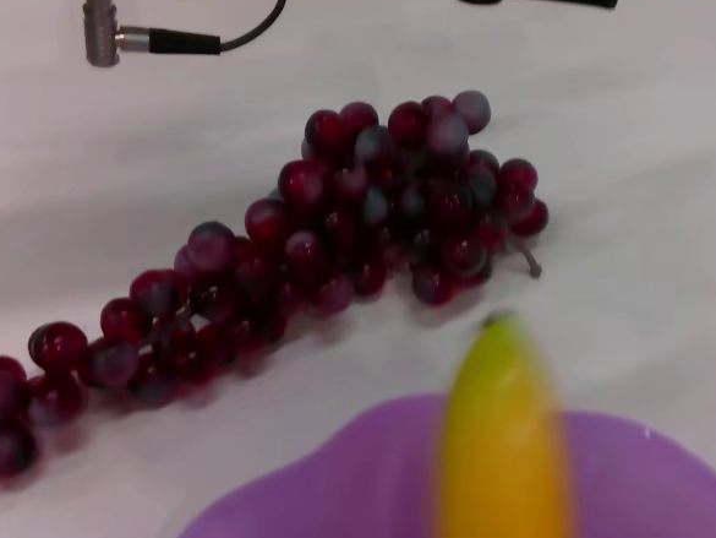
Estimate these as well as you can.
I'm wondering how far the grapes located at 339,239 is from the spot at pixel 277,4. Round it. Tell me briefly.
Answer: That's roughly 0.27 m.
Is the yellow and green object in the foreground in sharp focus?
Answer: No, the yellow and green object appears noticeably blurred.
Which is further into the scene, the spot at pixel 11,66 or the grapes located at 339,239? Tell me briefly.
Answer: The spot at pixel 11,66, I'd say.
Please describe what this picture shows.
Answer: A bunch of dark red grapes lies on a pale surface, with a yellow and green object and a purple item in the foreground and a cable with a metallic connector near the top.
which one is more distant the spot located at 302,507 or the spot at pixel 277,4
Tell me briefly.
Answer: The spot at pixel 277,4 is further away.
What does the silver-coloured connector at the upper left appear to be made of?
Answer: Metal
